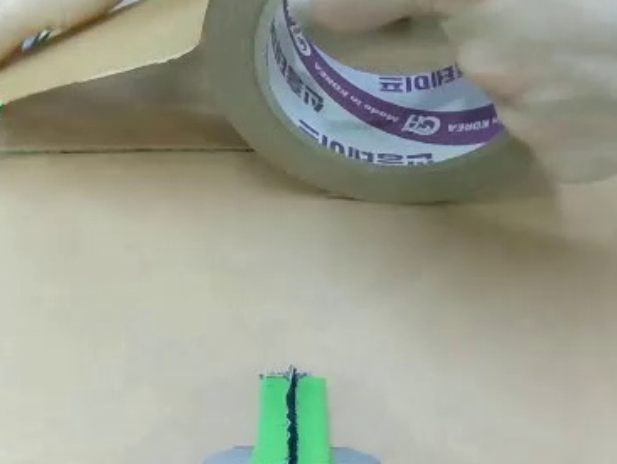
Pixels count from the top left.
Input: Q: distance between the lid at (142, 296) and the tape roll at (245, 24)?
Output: Roughly 9 centimeters.
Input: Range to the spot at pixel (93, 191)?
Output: Roughly 22 centimeters.
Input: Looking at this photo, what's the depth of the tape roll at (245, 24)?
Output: Roughly 17 centimeters.
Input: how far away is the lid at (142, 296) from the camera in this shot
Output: Roughly 19 centimeters.
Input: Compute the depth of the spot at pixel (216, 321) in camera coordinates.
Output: Roughly 19 centimeters.
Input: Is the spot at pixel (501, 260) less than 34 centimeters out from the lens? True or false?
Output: True.
